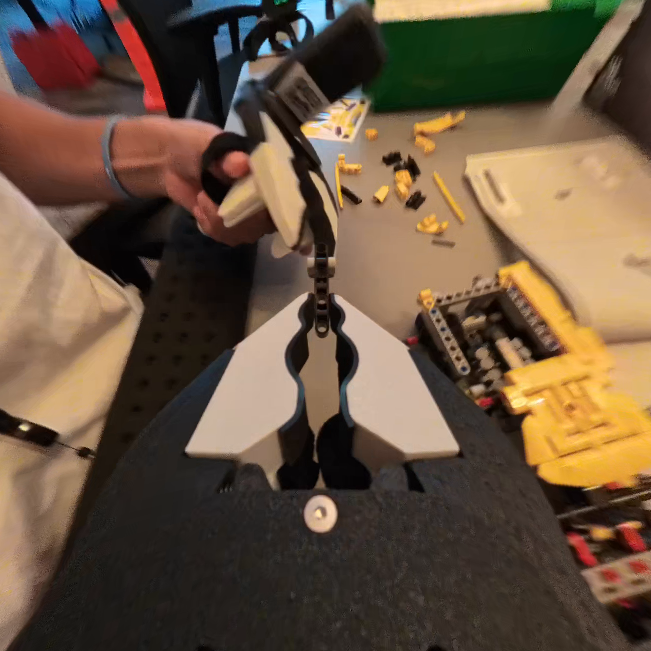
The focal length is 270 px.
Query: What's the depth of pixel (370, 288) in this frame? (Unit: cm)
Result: about 27.5 centimeters
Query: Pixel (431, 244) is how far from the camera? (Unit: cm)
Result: about 29.4 centimeters
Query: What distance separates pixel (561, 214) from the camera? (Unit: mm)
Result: about 292 millimeters
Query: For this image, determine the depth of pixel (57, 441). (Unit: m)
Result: about 0.196 meters
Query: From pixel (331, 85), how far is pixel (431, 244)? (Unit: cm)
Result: about 16.8 centimeters
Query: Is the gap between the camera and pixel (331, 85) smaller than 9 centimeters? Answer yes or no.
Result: no
